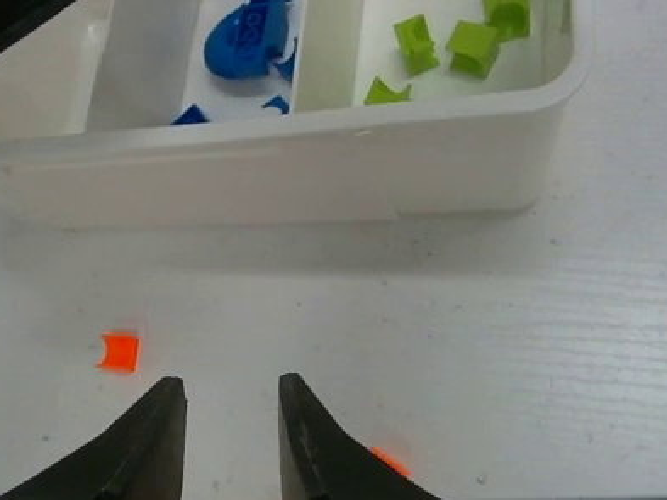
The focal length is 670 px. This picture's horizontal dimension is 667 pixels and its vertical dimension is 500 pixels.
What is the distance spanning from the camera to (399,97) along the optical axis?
0.275m

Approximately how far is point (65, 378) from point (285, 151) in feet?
0.561

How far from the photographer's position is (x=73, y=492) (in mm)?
78

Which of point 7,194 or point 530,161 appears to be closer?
point 530,161

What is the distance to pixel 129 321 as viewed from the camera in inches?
11.98

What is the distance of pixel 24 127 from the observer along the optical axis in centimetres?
32.6

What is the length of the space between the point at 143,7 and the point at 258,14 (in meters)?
0.051

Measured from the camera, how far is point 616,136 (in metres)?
0.265

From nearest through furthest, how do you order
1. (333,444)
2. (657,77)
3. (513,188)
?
(333,444) → (513,188) → (657,77)

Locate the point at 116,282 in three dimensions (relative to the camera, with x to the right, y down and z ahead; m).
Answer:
(-0.104, 0.015, 0.314)

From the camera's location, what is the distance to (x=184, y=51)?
329 millimetres

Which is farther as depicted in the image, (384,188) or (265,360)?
(265,360)

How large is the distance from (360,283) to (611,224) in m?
0.094

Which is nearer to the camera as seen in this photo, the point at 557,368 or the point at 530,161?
the point at 530,161

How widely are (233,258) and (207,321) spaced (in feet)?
0.099

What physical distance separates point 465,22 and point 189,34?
136 mm

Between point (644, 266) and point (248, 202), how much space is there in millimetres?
146

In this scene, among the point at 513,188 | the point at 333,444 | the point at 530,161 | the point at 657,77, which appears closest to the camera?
the point at 333,444

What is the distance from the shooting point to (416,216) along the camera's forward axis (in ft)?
0.912

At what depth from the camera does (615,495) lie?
22.5 centimetres

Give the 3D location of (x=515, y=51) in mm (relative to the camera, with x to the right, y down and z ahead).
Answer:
(71, -78, 282)

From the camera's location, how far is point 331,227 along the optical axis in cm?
28.8

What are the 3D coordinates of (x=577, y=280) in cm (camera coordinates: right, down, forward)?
(8.7, 1.1, 25.2)
